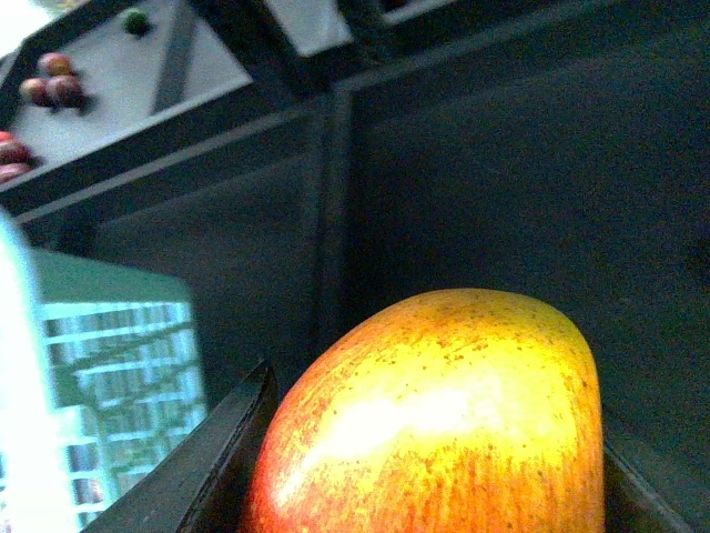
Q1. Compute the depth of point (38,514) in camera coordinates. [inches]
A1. 5.9 inches

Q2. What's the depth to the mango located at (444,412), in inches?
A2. 2.4 inches

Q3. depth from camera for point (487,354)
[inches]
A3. 2.5 inches

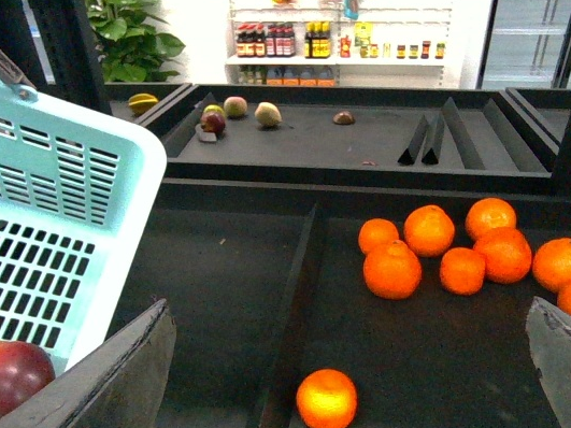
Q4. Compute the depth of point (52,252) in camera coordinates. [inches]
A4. 19.1 inches

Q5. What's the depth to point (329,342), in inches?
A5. 25.7 inches

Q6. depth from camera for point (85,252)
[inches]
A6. 19.7 inches

